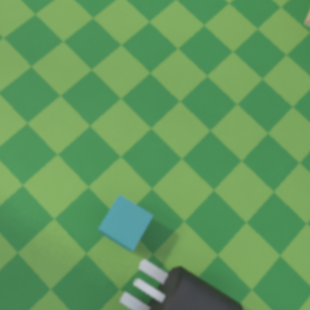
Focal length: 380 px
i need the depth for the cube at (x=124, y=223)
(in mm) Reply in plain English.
The distance between the camera and the cube at (x=124, y=223) comes out to 225 mm.
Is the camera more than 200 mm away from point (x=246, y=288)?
Yep
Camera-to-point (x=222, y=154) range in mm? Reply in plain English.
From where the picture was taken, point (x=222, y=154) is about 275 mm away.
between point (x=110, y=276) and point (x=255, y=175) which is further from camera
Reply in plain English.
Of the two, point (x=110, y=276) and point (x=255, y=175), the farther is point (x=255, y=175).
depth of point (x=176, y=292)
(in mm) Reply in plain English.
In this image, the depth of point (x=176, y=292) is roughly 204 mm.
